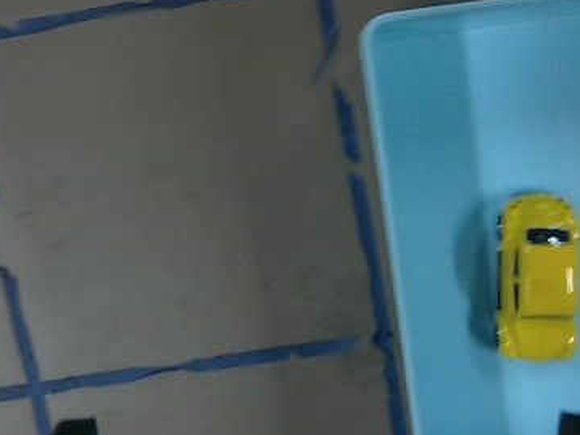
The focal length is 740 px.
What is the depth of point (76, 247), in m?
0.491
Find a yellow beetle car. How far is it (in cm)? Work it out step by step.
Position in the image: (542, 231)
Edge pixels: (537, 360), (540, 194)
Size in the image = sqrt((540 - 537)^2 + (360 - 194)^2) = 166 px
Actual size: about 10.3 cm
Depth = focal length * actual size / size in the image = 740 * 10.3 / 166 = 45.9 cm
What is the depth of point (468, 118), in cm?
46.5
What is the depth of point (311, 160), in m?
0.475
